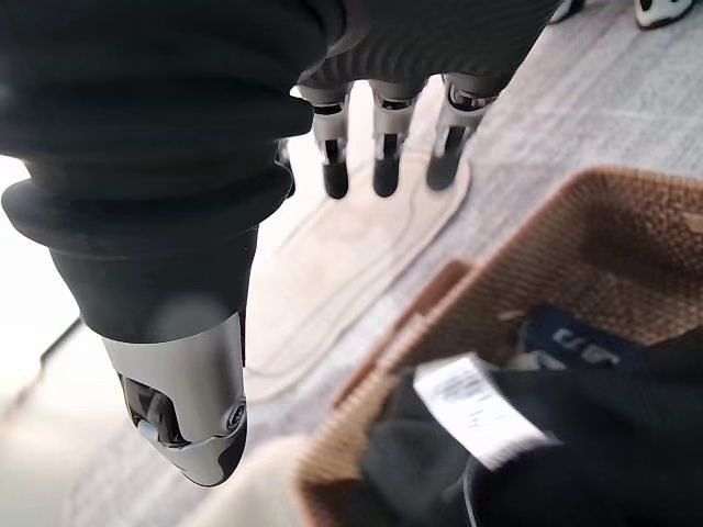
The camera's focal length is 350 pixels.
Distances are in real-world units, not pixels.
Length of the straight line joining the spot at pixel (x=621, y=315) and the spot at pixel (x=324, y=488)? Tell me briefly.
That's roughly 327 mm.
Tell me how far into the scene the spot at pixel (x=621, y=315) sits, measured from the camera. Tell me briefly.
The camera is 343 mm from the spot at pixel (x=621, y=315).
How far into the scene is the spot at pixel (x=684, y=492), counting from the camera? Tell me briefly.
Depth: 103 mm.
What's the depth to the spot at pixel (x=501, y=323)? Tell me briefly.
It's 353 mm away.
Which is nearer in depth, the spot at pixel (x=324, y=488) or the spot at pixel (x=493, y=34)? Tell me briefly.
The spot at pixel (x=493, y=34) is closest.
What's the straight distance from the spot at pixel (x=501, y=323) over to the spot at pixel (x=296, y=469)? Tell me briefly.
The distance is about 243 mm.
